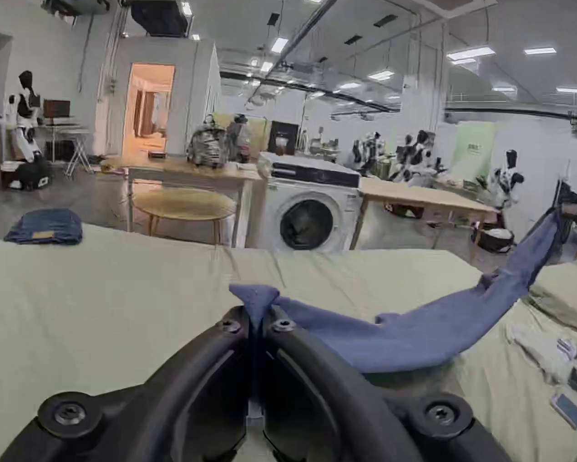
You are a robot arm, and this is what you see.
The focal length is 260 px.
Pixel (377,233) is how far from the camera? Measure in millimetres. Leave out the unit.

3483

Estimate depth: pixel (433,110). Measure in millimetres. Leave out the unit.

5909

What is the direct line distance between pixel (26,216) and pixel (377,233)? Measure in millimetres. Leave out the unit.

3596

